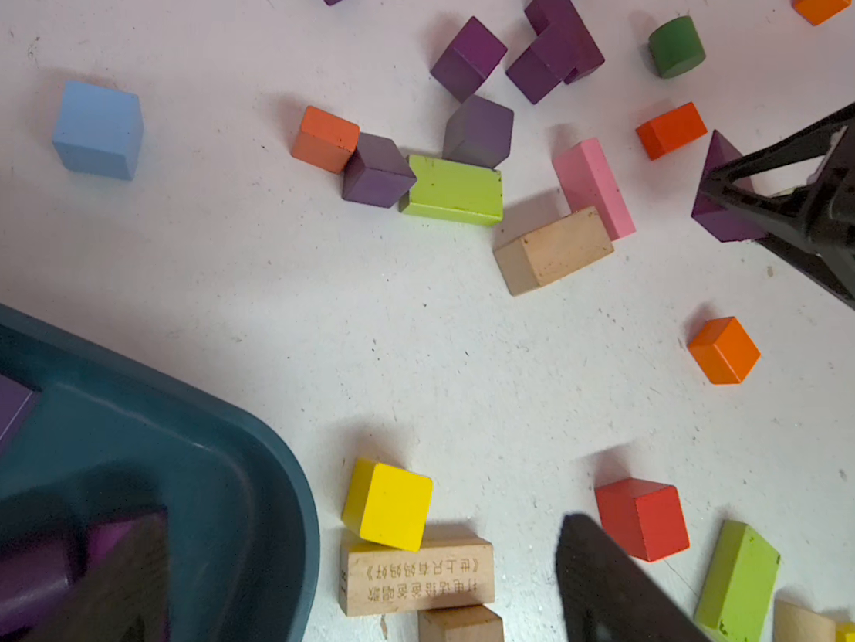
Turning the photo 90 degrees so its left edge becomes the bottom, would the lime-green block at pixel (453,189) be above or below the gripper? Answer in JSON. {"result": "above"}
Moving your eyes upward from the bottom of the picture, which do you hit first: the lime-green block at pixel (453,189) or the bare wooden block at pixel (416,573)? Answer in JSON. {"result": "the bare wooden block"}
